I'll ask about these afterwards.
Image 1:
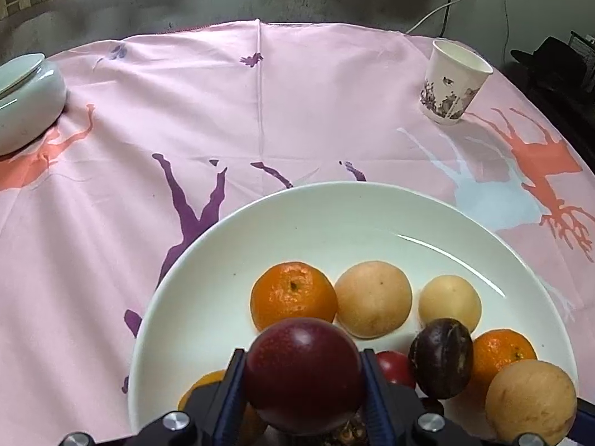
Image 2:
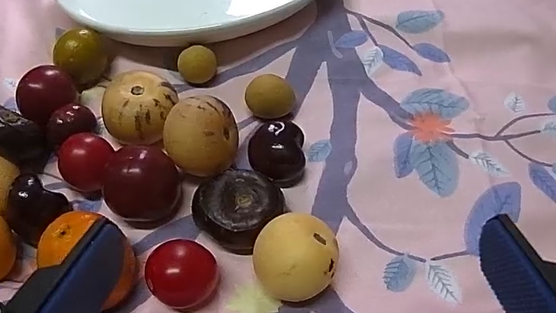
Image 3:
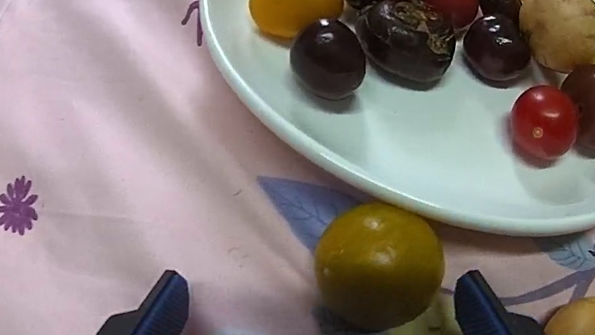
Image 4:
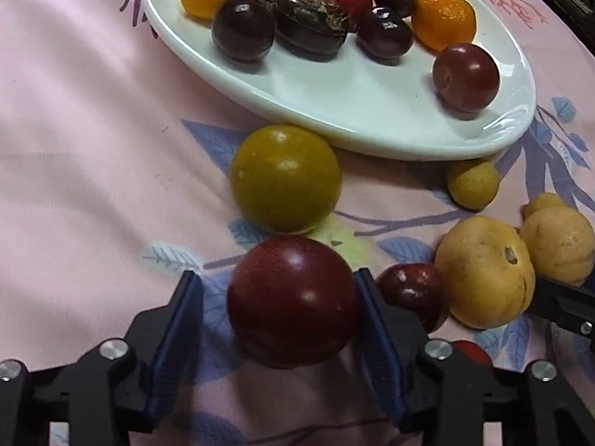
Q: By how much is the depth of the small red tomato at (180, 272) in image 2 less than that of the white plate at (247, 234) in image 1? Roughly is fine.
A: 4cm.
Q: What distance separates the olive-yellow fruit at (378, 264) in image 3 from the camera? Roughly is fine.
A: Approximately 11cm.
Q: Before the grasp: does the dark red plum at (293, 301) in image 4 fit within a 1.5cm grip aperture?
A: Nope.
